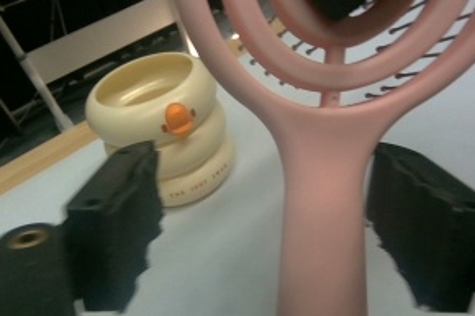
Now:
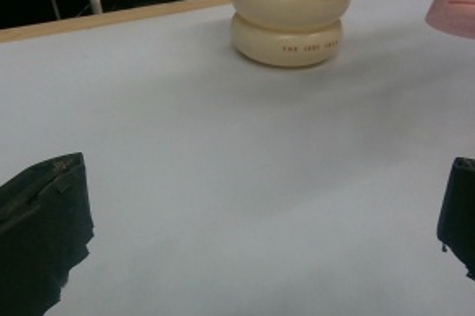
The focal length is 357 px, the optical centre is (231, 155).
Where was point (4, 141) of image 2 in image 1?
out of view
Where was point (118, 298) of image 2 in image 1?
out of view
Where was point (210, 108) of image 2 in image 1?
hidden
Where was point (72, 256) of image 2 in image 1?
on the gripper
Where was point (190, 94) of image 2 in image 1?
hidden
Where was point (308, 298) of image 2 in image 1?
out of view
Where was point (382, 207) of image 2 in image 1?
out of view
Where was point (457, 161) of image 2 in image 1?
on the gripper
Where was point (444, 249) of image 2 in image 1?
out of view
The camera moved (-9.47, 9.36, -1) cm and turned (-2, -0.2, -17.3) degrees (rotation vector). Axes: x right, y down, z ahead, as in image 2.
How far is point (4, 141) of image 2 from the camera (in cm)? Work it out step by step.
Same point in image 1: out of view, so can't triangulate
Estimated depth: about 23.5 cm
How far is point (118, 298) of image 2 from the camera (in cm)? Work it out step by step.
Same point in image 1: out of view, so can't triangulate
Estimated depth: about 15.5 cm
